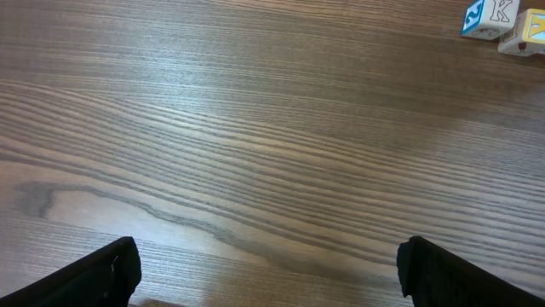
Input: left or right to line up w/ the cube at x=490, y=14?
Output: right
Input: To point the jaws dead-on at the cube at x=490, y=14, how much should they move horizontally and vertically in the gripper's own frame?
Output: 0.199 m right and 0.077 m up
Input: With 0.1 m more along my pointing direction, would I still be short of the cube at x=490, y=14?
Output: yes
